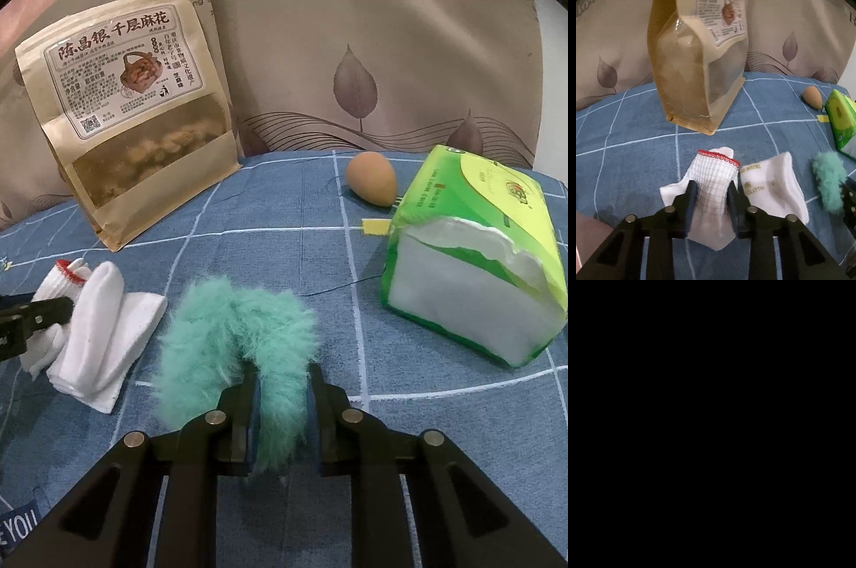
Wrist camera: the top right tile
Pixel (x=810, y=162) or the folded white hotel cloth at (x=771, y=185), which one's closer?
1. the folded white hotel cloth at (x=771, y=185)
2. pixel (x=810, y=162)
1.

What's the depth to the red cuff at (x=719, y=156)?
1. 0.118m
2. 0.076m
1.

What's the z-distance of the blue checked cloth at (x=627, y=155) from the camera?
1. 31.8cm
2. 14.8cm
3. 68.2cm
2.

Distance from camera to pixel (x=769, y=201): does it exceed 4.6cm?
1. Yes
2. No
1.

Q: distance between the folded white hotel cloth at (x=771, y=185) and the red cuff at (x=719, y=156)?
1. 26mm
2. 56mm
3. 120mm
2.

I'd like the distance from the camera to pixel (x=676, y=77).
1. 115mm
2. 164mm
1.

